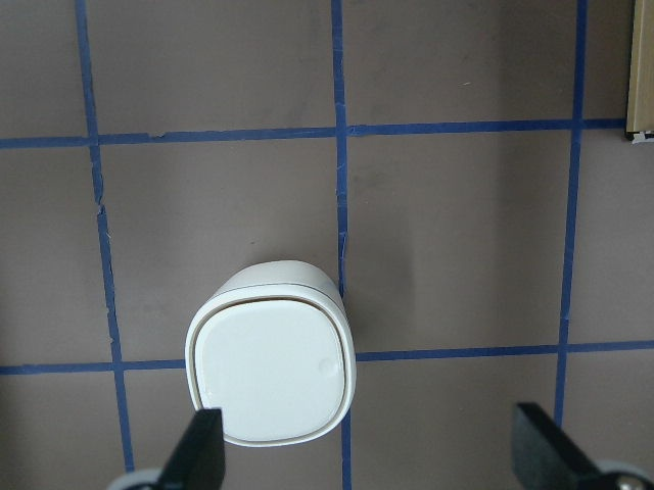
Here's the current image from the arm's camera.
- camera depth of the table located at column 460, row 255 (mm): 487
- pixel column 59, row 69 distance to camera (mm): 442
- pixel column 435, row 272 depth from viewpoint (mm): 490
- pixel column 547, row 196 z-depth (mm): 478
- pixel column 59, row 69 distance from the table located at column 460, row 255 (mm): 429
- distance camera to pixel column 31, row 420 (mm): 508
